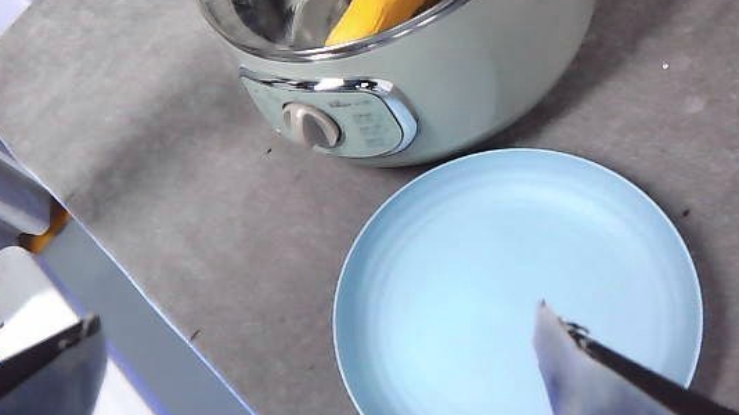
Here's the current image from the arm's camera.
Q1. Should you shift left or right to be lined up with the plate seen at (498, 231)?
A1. right

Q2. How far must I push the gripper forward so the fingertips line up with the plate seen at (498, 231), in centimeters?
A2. 24.2

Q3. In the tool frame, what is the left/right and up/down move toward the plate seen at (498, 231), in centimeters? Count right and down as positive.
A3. 10.8, 7.9

